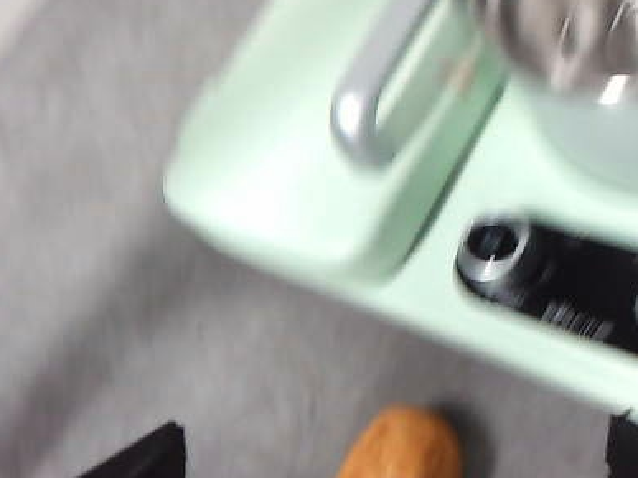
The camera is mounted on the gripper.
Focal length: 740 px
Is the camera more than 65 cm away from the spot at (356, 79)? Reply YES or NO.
NO
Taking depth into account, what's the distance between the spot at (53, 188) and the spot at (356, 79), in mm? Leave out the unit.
398
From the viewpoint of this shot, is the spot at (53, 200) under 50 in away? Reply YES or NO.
YES
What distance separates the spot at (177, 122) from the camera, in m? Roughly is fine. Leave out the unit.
0.62
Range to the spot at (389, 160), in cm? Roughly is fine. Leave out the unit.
36
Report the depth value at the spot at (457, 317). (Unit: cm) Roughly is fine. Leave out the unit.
34
